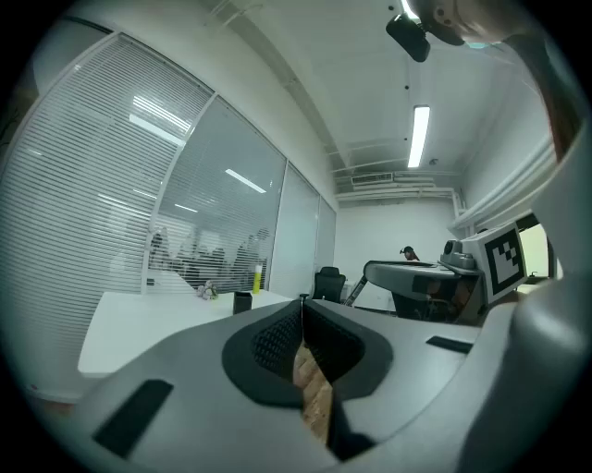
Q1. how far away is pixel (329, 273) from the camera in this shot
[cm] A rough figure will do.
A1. ~224 cm

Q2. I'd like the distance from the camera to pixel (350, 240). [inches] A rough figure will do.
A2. ~130 in

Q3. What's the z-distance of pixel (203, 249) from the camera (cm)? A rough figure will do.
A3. ~87 cm

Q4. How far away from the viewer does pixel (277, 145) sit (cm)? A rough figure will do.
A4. ~150 cm

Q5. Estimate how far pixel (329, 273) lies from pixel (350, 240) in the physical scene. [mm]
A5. ~1391 mm

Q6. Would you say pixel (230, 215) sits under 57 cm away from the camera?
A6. No

